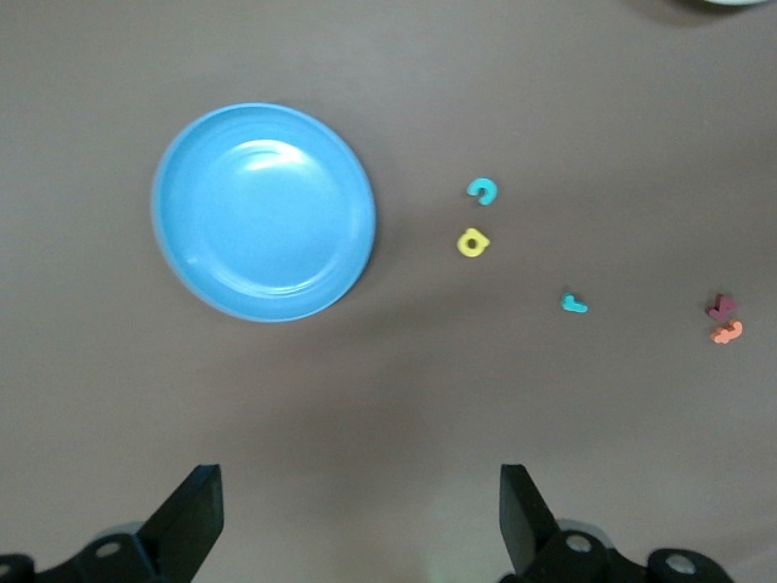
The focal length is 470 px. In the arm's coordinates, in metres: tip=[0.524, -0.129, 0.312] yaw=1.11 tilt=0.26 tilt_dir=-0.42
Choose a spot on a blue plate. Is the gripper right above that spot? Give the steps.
Blue plate: at (262, 205)
Spot straight below the gripper: (377, 251)
Gap right in the picture ≈ -0.106 m
Gap up in the picture ≈ 0.048 m
Picture right, in the arm's axes = (cos(yaw), sin(yaw)) = (cos(1.11), sin(1.11)) = (0.445, 0.896)
Picture up, in the arm's axes = (-sin(yaw), cos(yaw)) = (-0.896, 0.445)
Move = gap right * picture right + gap up * picture up = -0.106 * (0.445, 0.896) + 0.048 * (-0.896, 0.445) = (-0.090, -0.074) m
New position = tip + move = (0.524, -0.129) + (-0.090, -0.074) = (0.434, -0.203) m
Distance to move = sqrt((-0.090)^2 + (-0.074)^2) = 0.117 m
Lined up (within 0.02 m)? 0.117 >= 0.02, so no
